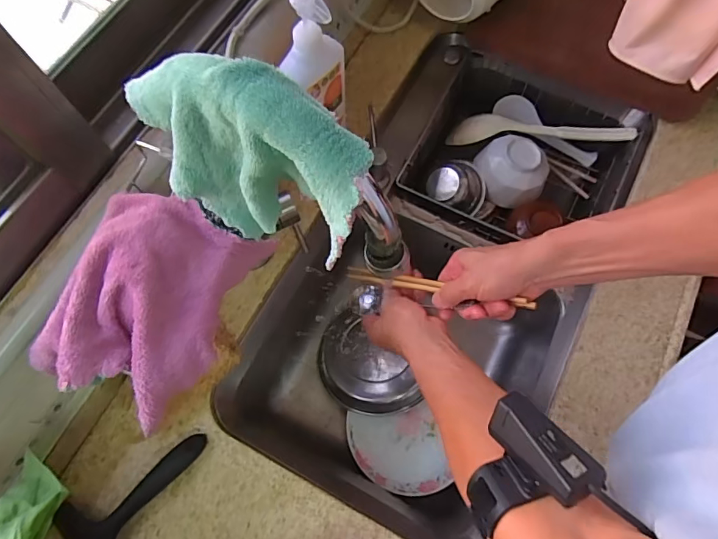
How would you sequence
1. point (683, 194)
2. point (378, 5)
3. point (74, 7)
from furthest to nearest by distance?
point (378, 5) > point (74, 7) > point (683, 194)

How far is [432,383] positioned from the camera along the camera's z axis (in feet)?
1.37

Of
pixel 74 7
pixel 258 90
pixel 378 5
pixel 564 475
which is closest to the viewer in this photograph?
pixel 258 90

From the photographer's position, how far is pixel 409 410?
27.55 inches

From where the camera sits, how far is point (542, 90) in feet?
2.46

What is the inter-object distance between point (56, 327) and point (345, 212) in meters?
0.26

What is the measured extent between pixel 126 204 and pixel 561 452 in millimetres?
369

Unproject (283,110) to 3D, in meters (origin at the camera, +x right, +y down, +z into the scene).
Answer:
(-0.040, -0.084, 0.239)

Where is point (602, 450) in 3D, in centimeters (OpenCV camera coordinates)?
(28.1, 20.9, 52.5)

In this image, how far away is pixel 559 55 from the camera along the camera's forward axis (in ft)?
2.17

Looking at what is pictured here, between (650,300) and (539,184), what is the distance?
0.795 ft

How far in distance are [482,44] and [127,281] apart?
625mm

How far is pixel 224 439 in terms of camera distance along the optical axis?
0.53m

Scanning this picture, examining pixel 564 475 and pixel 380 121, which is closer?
pixel 564 475

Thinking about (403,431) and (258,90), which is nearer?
(258,90)

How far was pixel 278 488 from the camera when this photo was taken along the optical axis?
1.686ft

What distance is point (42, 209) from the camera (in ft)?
1.35

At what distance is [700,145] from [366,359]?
58.7 cm

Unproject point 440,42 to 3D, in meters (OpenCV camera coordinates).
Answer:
(0.136, -0.376, 0.756)

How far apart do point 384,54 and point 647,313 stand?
1.785ft

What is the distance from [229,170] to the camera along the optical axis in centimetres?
31.8

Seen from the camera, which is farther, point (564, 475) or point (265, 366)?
point (265, 366)

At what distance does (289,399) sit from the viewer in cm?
74.8
